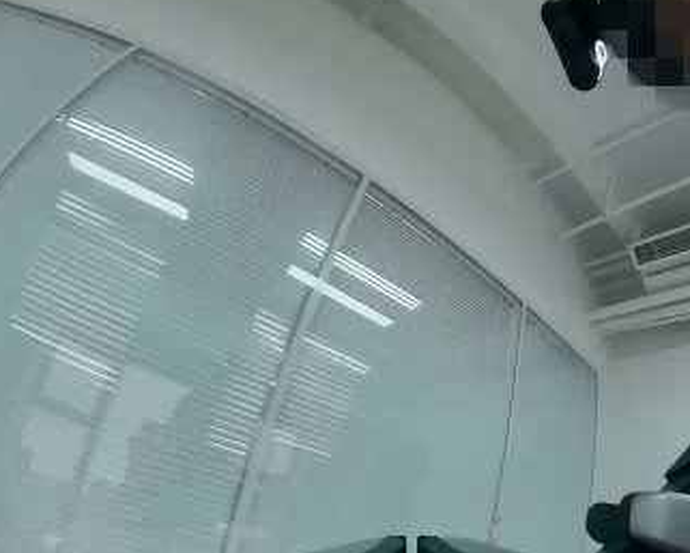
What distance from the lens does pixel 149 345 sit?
829mm

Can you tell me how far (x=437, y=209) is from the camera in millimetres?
1545

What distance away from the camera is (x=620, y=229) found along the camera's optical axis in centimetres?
199.3

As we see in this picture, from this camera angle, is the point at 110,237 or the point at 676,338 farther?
the point at 676,338

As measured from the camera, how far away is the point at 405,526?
2.881 feet

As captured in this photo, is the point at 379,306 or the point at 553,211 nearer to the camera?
the point at 379,306

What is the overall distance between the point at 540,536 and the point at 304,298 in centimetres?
167.5

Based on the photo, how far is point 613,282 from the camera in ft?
7.168

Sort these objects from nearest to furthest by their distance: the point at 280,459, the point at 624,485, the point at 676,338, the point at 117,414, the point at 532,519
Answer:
the point at 117,414 → the point at 280,459 → the point at 532,519 → the point at 624,485 → the point at 676,338

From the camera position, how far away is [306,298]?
1.087 m

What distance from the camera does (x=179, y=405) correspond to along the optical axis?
2.616 feet

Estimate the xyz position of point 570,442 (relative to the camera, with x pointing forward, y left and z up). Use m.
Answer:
(1.467, -1.355, -0.923)

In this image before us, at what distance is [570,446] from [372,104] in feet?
7.172

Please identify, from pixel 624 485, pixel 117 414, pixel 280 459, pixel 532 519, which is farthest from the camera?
pixel 624 485

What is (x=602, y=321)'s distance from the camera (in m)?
1.971

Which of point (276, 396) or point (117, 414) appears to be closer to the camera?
point (117, 414)

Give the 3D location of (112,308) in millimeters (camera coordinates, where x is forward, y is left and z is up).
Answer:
(822, 628, -50)

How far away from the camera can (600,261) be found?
85.25 inches

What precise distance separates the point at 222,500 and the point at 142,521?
219 millimetres

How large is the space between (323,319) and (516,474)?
1173mm

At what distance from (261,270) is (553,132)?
1900mm

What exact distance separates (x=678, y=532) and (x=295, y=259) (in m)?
1.120

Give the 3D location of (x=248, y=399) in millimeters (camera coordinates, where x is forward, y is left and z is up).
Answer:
(881, 287, -335)
